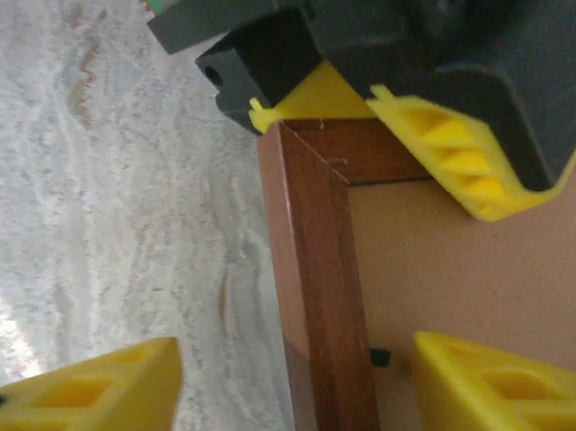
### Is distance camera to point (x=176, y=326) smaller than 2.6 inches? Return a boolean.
false

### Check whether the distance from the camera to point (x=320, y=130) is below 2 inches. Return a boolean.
false

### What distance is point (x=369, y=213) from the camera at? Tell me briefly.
The distance from the camera to point (x=369, y=213) is 4.3 inches.

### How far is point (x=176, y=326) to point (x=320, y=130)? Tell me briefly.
The real-world distance between point (x=176, y=326) and point (x=320, y=130) is approximately 3.7 inches.

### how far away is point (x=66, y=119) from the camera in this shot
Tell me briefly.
In this image, the depth of point (x=66, y=119) is roughly 5.4 inches.

